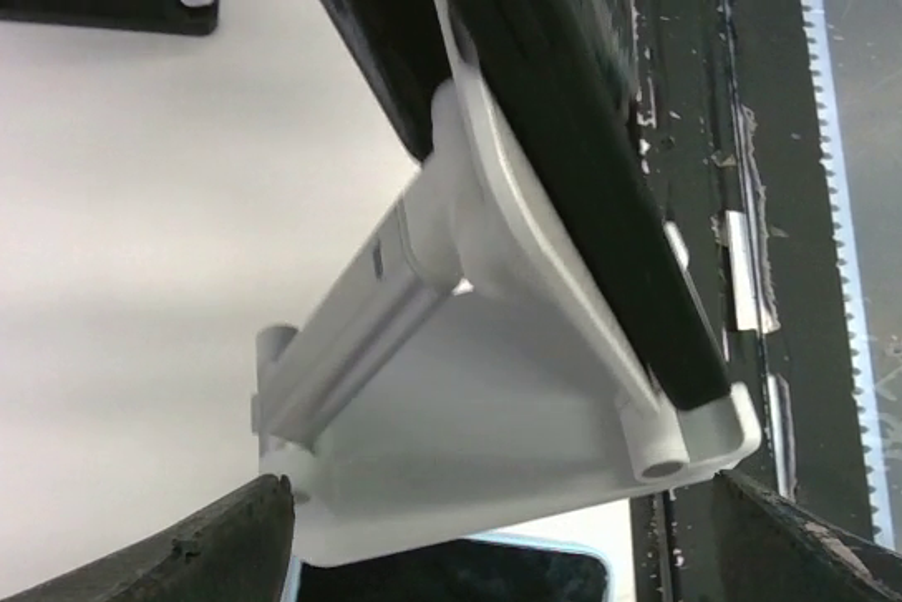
| gripper lateral delta to the white stand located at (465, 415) | 0.7 cm to the left |
| TCP to the white stand along tool axis | 0.8 cm |
